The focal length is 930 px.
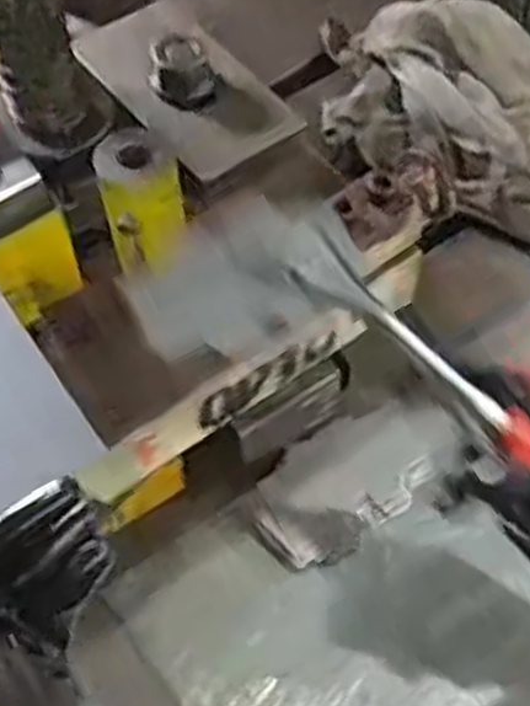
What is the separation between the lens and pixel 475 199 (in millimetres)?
730

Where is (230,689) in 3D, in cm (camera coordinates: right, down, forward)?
(-2.1, 20.0, 54.5)

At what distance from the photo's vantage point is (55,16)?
0.483 metres

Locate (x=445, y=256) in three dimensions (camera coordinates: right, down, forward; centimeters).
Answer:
(14.4, -7.7, 73.5)

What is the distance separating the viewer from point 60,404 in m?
0.416

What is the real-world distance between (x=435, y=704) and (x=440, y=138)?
43.1 centimetres

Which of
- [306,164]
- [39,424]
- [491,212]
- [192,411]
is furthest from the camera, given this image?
[491,212]

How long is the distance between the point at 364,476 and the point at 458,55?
377 mm

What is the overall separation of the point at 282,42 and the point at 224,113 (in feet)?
1.253

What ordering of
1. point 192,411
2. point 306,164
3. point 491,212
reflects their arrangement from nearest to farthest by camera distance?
point 192,411, point 306,164, point 491,212

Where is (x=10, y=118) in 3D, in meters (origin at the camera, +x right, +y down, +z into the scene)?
(-0.142, -0.131, 0.542)

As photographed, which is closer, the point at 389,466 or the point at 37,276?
the point at 37,276

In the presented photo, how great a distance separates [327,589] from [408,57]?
1.455ft

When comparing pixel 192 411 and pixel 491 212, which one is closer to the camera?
pixel 192 411

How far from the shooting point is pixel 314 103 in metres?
0.831

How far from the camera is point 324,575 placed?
57.0 cm

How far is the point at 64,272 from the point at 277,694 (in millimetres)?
276

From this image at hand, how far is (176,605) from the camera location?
57.1 centimetres

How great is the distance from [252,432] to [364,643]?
0.147 metres

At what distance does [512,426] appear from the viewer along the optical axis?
39.9 cm

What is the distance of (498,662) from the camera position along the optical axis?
55.3 centimetres

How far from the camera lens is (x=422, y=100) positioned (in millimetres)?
746
